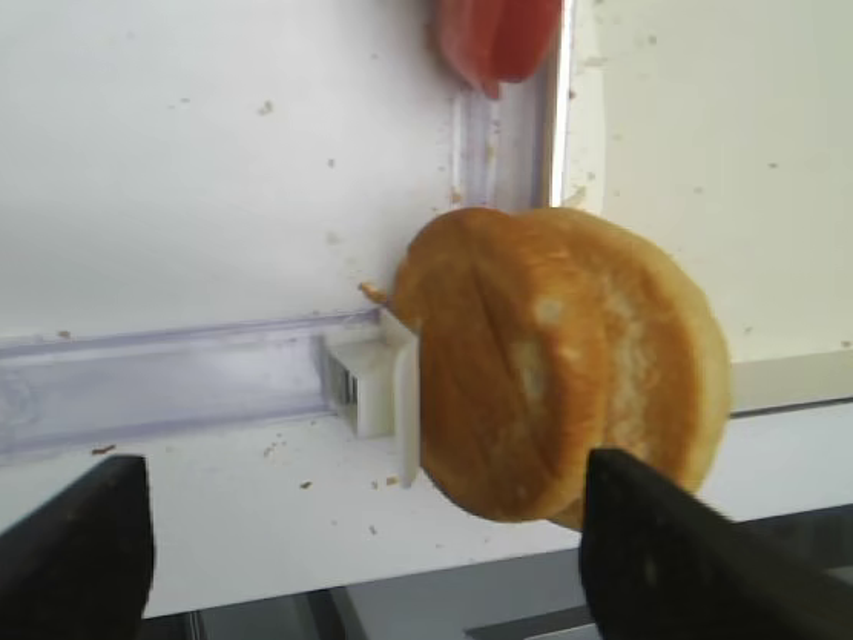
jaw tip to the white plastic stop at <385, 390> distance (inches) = 3.5
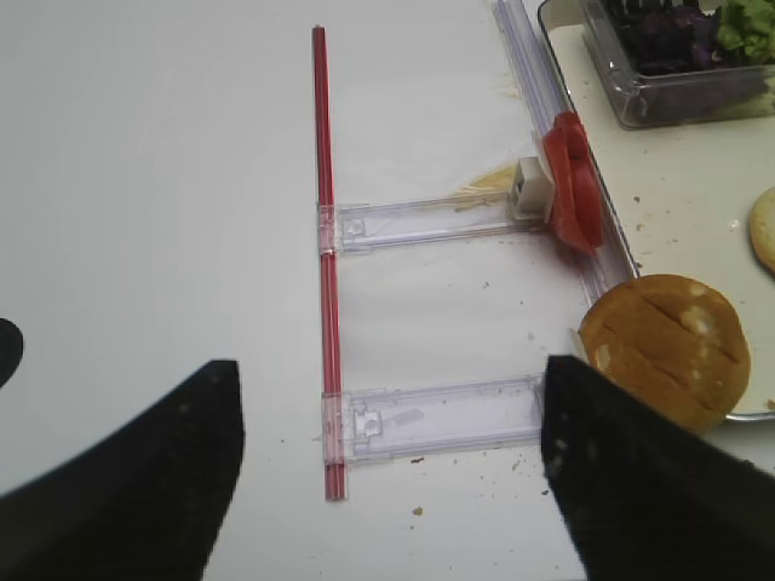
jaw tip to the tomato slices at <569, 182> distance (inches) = 10.3
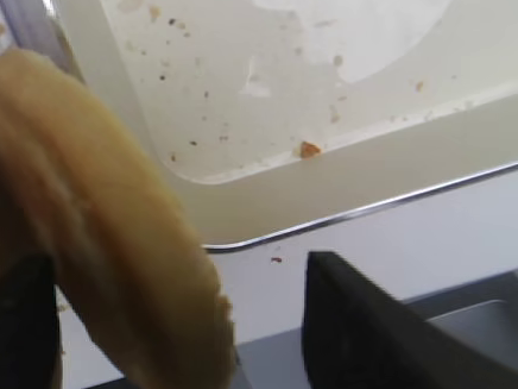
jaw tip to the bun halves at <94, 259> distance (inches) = 1.0
